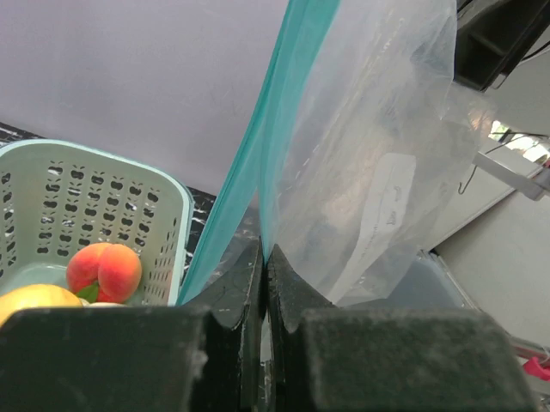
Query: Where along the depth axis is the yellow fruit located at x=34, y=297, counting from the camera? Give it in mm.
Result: The yellow fruit located at x=34, y=297 has a depth from the camera of 306 mm.
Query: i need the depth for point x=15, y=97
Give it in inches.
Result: The distance from the camera to point x=15, y=97 is 27.2 in.
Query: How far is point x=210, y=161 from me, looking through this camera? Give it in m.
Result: Measured from the camera, point x=210, y=161 is 0.773 m away.
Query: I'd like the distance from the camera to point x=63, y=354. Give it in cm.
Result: The camera is separated from point x=63, y=354 by 3.1 cm.
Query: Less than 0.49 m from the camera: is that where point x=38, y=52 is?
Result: no
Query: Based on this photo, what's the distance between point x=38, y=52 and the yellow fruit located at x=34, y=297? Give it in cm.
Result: In the real scene, point x=38, y=52 and the yellow fruit located at x=34, y=297 are separated by 57.1 cm, point to point.
